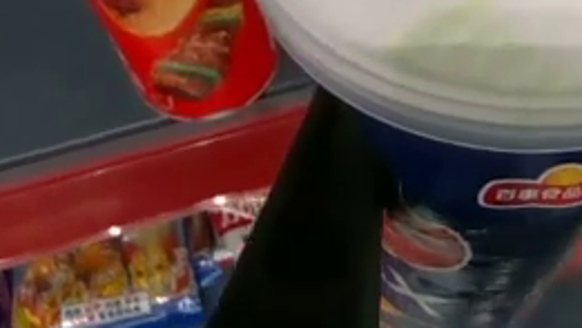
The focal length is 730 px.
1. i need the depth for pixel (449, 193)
I'd say 82 millimetres.
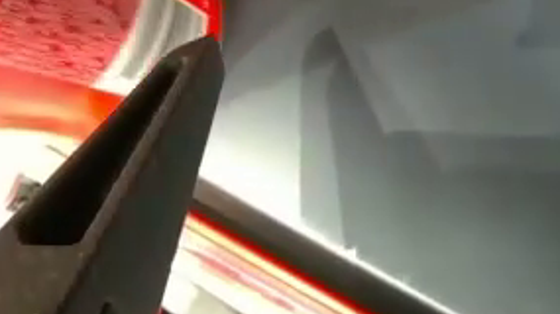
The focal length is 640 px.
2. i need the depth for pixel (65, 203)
I'd say 96 millimetres.
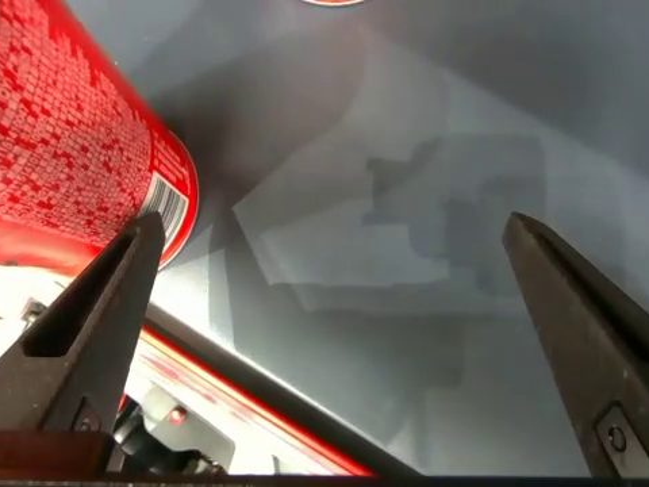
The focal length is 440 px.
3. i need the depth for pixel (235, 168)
I'd say 168 millimetres.
